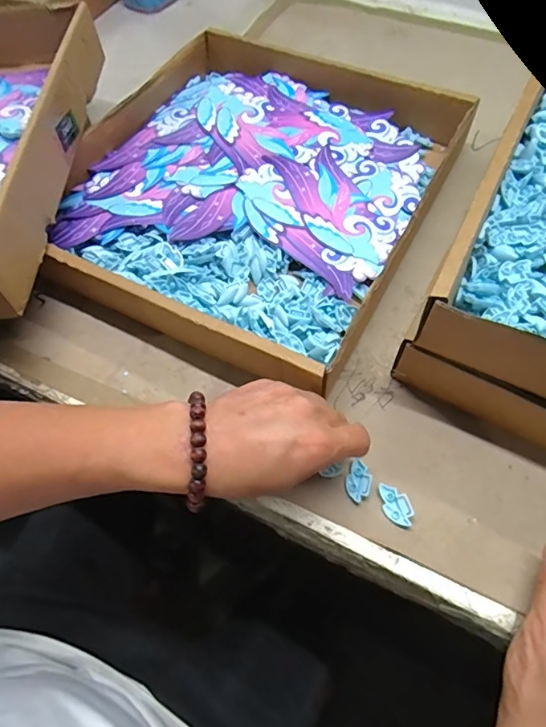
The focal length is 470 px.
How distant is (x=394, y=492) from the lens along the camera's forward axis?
344 mm

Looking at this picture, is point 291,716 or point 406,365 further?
point 291,716

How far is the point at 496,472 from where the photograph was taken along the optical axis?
1.177 ft

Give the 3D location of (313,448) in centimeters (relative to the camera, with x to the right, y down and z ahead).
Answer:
(2.4, 5.0, 28.0)

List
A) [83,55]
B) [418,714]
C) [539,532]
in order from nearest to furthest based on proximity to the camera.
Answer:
[539,532] < [83,55] < [418,714]

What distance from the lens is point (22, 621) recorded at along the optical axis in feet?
1.53

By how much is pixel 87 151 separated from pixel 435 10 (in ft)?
1.86

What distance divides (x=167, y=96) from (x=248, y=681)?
642 millimetres

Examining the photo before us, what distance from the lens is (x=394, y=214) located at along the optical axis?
1.550ft

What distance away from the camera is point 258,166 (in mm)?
489

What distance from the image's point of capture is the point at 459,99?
505 millimetres

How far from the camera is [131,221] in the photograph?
463mm

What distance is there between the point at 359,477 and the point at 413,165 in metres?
0.34

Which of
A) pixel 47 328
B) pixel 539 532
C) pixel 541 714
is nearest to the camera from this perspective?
pixel 541 714

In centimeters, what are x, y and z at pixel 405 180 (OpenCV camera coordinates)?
(13.6, -18.9, 49.0)

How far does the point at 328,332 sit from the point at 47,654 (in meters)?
0.39

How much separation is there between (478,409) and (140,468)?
0.809ft

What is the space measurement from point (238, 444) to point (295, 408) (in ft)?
0.14

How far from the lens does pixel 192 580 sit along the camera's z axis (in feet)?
3.15

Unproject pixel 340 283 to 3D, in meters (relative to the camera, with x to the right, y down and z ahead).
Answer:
(0.061, -0.072, 0.430)

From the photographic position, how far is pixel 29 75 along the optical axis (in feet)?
1.77

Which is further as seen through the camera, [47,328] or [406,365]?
[47,328]

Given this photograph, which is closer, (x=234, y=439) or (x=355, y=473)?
(x=234, y=439)
